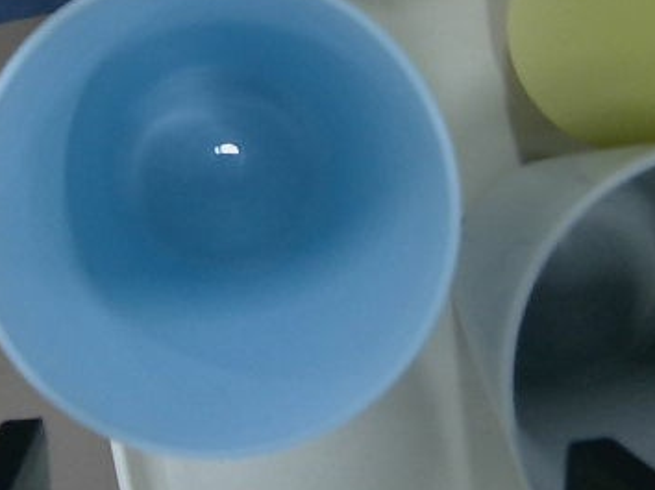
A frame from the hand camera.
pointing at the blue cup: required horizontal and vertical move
Left 18 mm and up 33 mm
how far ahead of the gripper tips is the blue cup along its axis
About 50 mm
